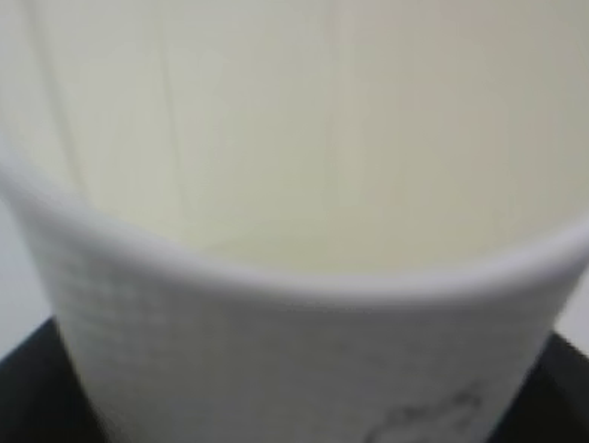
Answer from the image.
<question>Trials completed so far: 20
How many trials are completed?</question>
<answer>20 trials</answer>
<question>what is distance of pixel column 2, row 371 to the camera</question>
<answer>approximately 0.095m</answer>
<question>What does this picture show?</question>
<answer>A blurry close-up of a white cup, looking over its rim at the pale inside wall, with dark shapes at the lower corners.</answer>
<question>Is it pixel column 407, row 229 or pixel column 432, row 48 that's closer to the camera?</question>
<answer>pixel column 432, row 48</answer>
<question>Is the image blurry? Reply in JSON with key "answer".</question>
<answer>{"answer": "yes"}</answer>
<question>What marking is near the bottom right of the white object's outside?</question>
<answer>a dark squiggly mark</answer>
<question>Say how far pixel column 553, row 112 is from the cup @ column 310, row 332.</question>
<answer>approximately 0.059m</answer>
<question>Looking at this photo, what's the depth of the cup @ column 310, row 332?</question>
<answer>approximately 0.058m</answer>
